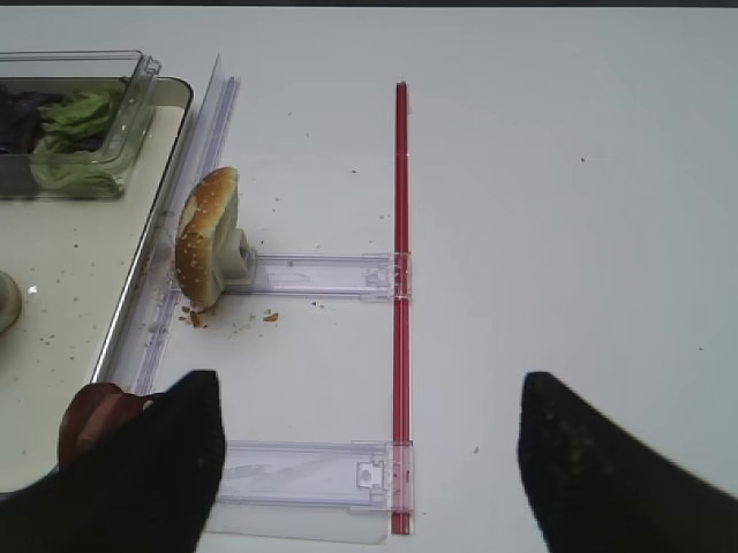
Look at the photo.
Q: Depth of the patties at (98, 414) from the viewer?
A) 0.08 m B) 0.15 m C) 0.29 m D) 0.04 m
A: C)
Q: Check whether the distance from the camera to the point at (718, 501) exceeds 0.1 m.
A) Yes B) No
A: B)
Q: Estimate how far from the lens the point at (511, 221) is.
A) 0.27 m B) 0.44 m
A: B)
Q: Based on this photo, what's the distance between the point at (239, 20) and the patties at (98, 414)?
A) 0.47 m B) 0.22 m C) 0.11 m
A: A)
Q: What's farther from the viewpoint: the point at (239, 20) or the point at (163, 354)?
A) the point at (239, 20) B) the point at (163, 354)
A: A)
